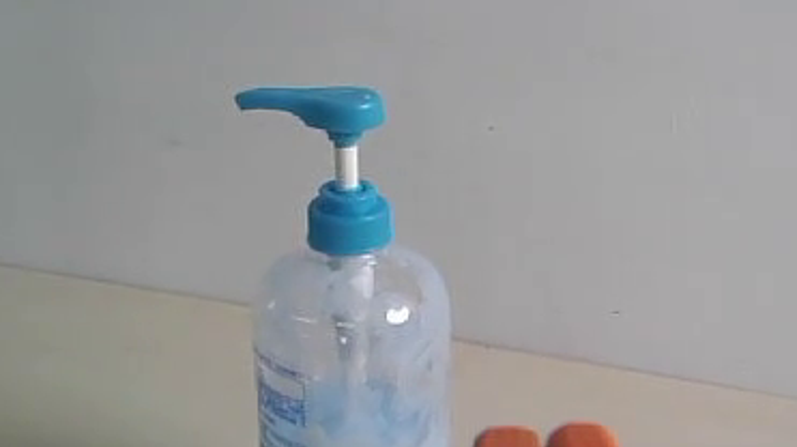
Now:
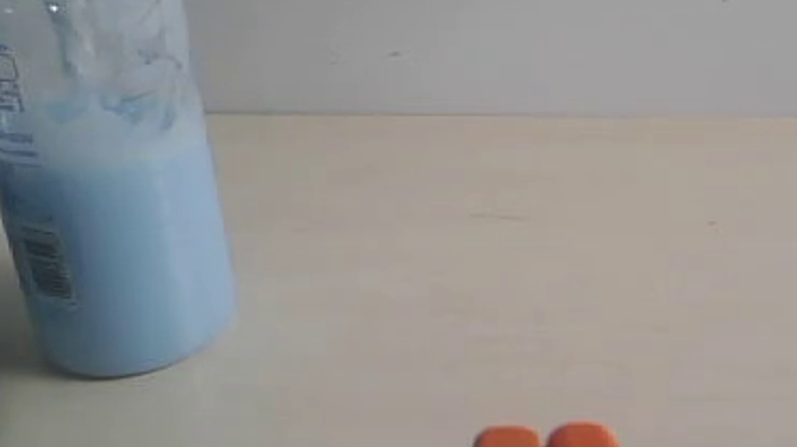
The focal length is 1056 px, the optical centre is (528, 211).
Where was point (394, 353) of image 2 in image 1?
out of view
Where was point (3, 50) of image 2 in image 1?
[297, 376]
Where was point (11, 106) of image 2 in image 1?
[294, 420]
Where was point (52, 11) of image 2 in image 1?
[342, 343]
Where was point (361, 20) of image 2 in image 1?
[592, 280]
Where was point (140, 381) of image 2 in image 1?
out of view
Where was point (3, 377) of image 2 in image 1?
out of view
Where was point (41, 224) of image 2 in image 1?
out of view
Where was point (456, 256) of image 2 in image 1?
out of view
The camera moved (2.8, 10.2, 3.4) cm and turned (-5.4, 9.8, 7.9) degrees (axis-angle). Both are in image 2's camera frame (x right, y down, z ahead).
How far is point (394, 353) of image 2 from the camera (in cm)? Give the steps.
Same point in image 1: out of view, so can't triangulate
Depth ≈ 46.7 cm
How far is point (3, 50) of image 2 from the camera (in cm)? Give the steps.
Same point in image 1: (297, 376)
Lens distortion: small
Corrected for the turn = (297, 376) rotated by (5.4, -9.8, -7.9) degrees = (123, 325)
Parallax in y = 325 - 50 = 275 px
Pixels from centre = 325 - 211 = 114 px
Depth = (focal length · move down - pixels from centre · move ahead) / parallax = (1056 · 10.2 - 114 · 3.4) / 275 = (10771.2 - 387.6) / 275 = 10383.6 / 275 = 37.8 cm
